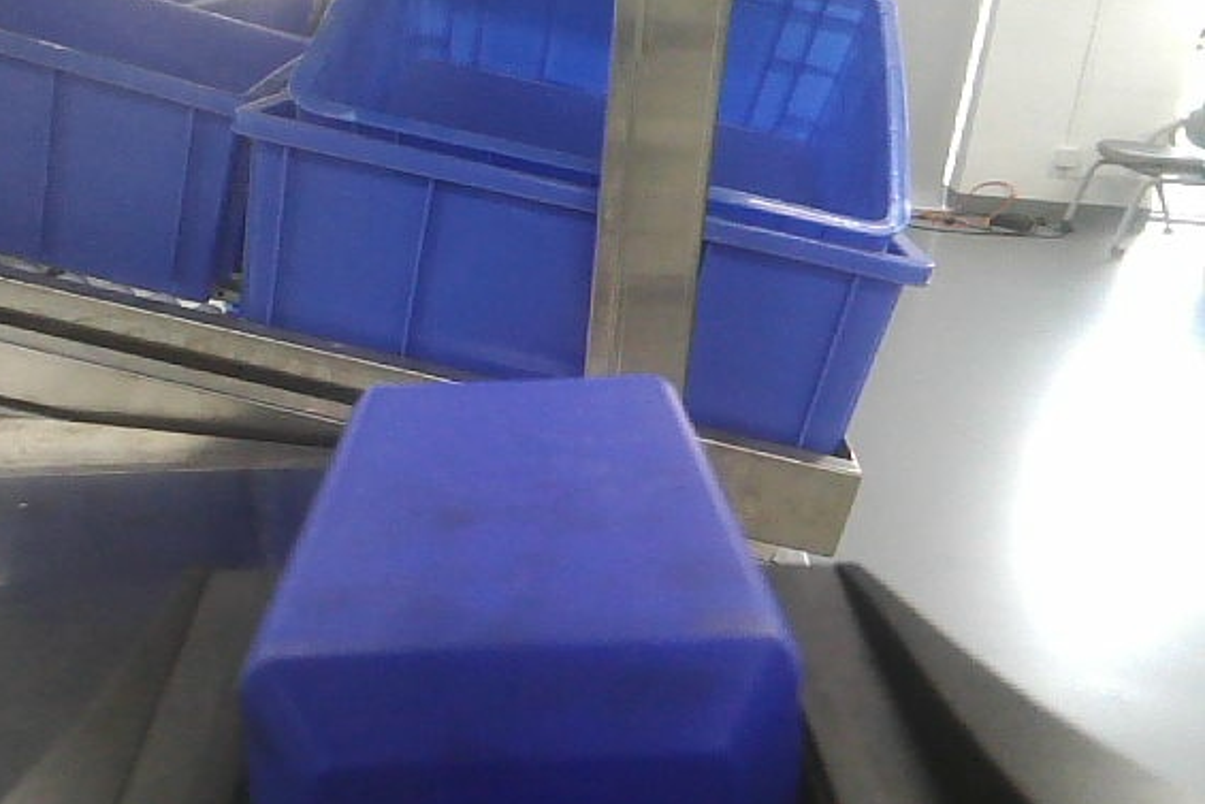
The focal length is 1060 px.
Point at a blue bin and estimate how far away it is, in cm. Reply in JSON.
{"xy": [519, 679], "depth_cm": 7.3}
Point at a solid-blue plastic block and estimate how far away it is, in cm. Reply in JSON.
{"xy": [468, 43], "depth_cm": 93.4}
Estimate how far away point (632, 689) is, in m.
0.073
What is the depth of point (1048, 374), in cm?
266.7
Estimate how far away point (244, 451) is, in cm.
68.1
